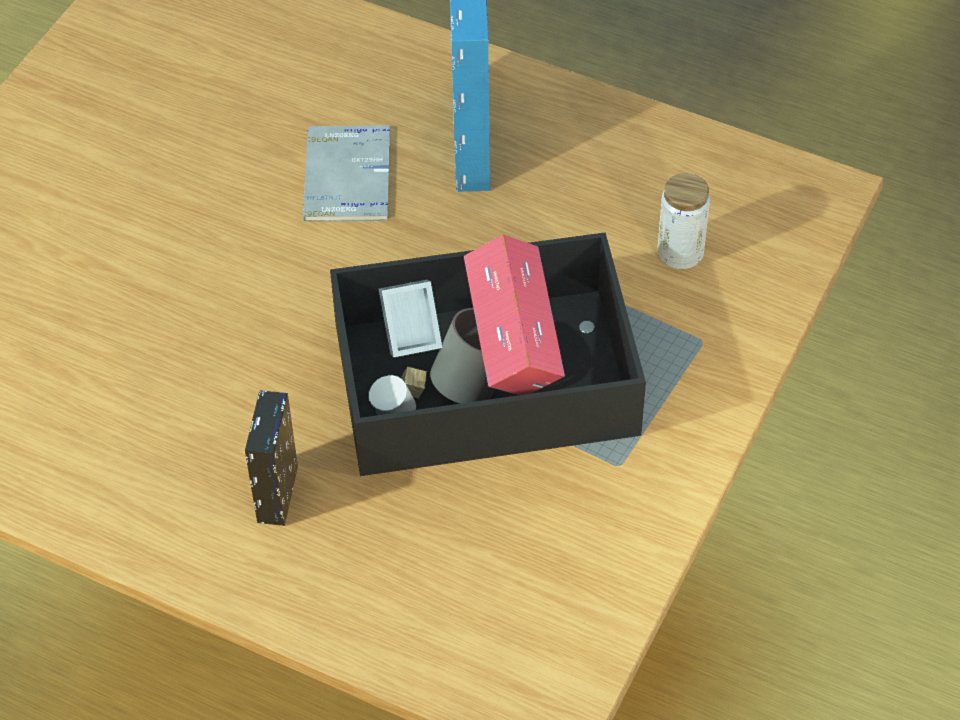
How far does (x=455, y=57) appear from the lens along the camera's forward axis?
2.894 m

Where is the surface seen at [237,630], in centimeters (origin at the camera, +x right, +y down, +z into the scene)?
(-30.5, 34.0, 267.0)

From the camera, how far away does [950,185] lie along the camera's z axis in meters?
3.928

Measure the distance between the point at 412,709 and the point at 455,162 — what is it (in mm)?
850

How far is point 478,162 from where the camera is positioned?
10.051 ft

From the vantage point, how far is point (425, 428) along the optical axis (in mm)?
2748

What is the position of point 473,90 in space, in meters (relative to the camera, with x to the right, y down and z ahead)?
(-0.009, -0.374, 2.946)

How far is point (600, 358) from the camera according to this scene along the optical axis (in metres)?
2.920

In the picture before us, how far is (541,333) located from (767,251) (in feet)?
1.505

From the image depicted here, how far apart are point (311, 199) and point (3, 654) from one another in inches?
35.43

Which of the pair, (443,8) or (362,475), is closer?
(362,475)

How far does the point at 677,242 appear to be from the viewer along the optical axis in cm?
296.8

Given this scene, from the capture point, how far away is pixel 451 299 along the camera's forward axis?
9.684 ft

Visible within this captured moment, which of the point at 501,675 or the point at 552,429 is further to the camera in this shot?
the point at 552,429

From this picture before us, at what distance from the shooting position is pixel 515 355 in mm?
2714

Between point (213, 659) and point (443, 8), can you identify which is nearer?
point (213, 659)

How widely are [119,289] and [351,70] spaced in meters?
0.533
